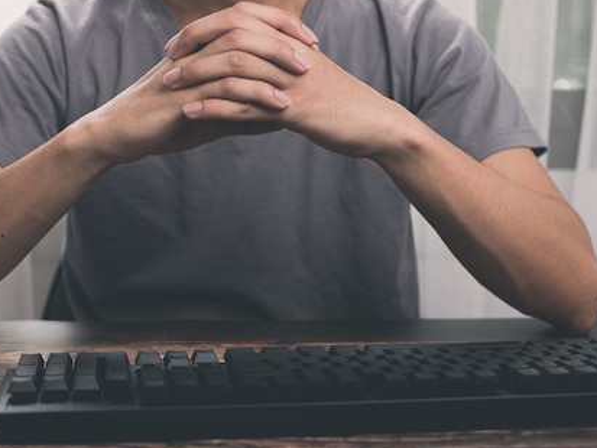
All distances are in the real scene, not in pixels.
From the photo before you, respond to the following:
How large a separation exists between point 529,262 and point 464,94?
31 cm

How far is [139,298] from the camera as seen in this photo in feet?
3.79

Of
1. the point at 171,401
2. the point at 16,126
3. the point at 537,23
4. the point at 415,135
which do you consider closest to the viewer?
the point at 171,401

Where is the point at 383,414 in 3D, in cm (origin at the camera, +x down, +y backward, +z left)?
(12, -54, -5)

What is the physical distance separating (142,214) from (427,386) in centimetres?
70

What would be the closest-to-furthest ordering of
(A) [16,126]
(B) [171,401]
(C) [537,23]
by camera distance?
1. (B) [171,401]
2. (A) [16,126]
3. (C) [537,23]

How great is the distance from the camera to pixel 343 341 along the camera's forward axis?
834 millimetres

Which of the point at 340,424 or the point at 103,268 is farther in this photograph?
the point at 103,268

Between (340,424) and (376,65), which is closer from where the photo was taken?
(340,424)

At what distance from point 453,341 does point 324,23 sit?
573 mm

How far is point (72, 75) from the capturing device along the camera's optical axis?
3.89ft

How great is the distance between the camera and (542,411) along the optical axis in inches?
22.2

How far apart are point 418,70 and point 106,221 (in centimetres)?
50

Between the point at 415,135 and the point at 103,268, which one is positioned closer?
the point at 415,135

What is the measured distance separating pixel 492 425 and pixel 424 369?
6 centimetres

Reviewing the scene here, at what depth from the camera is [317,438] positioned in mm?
527

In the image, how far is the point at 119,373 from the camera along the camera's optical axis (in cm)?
56

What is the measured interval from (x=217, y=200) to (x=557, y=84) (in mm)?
937

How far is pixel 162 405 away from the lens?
53 cm

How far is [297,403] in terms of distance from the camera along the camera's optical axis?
1.77ft

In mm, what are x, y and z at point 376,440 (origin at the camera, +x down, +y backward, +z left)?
(135, -525, -48)

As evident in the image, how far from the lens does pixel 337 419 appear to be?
1.76ft

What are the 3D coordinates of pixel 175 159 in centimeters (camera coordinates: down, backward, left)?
(-9, -120, 18)
